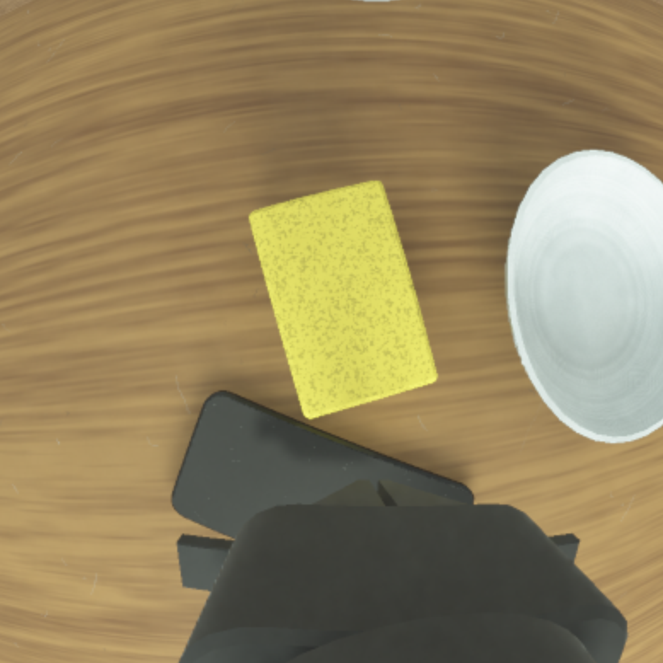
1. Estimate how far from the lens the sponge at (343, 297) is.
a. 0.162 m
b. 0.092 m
a. 0.162 m
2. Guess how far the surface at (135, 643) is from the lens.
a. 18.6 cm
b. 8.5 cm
a. 18.6 cm
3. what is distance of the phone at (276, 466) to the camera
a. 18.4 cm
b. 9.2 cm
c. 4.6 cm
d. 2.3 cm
a. 18.4 cm
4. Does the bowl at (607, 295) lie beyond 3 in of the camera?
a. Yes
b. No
a. Yes
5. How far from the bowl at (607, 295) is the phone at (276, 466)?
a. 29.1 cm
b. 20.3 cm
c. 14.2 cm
b. 20.3 cm
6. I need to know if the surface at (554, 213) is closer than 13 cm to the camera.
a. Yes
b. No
b. No
